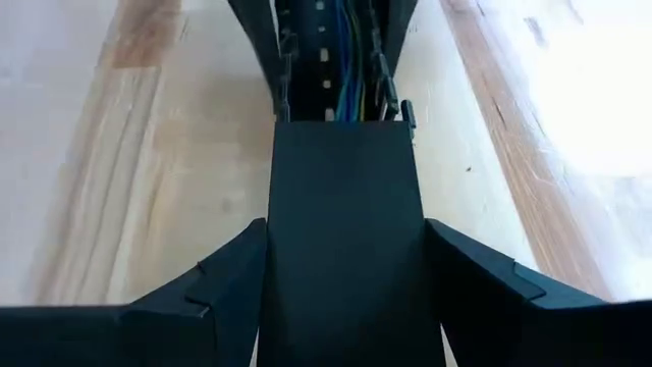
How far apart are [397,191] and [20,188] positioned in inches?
7.19

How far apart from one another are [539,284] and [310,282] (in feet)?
0.171

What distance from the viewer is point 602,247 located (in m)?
0.146

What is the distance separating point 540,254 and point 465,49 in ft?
0.421

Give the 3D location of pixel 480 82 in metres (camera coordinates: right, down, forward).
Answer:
(0.089, -0.058, 0.191)

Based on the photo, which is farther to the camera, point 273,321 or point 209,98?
point 209,98

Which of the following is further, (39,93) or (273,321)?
(39,93)

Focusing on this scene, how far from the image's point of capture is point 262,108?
184 millimetres

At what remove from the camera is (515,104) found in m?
0.183

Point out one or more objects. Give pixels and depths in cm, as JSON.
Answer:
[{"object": "flat black cover", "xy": [344, 224], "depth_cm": 9.6}]

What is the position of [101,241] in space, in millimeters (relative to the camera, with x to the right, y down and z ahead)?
(-102, 27, 149)

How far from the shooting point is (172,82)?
7.62 inches

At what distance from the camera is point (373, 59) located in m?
0.129

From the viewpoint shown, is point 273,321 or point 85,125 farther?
point 85,125

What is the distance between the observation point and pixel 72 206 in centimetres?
15.7

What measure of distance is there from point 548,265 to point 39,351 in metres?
0.167

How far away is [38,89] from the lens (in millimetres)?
192

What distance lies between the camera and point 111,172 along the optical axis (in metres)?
0.165
